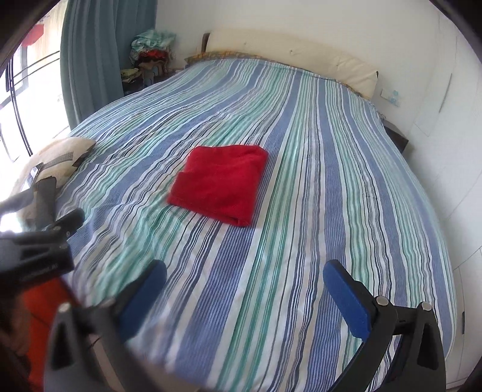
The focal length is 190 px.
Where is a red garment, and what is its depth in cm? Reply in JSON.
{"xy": [221, 182], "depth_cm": 41.9}
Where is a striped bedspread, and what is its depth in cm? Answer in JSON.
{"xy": [316, 196], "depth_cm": 44.6}
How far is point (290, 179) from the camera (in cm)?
47.9
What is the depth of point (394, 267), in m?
0.322
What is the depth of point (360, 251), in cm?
35.4
